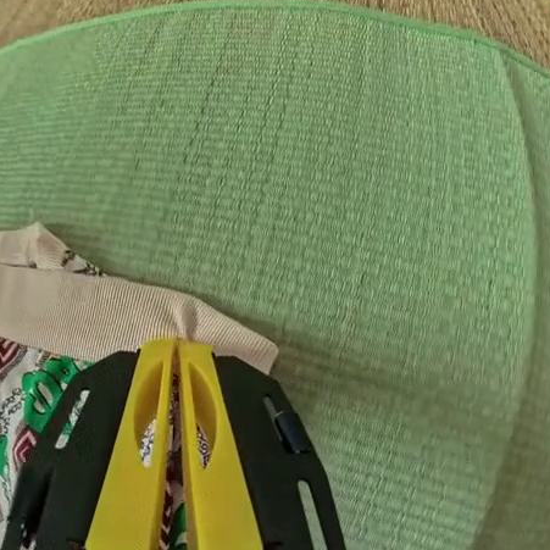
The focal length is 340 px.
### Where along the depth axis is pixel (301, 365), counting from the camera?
7.9 in

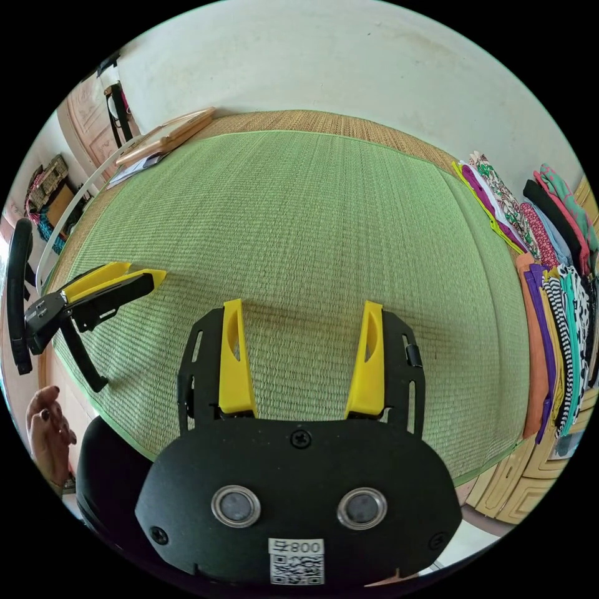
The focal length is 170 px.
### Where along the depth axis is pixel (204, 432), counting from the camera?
1.7 in

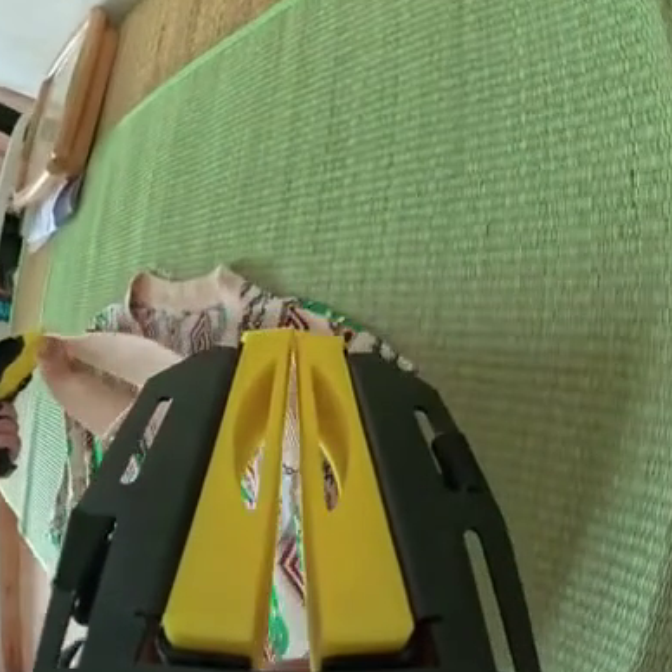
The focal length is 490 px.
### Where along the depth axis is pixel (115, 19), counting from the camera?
35.8 in

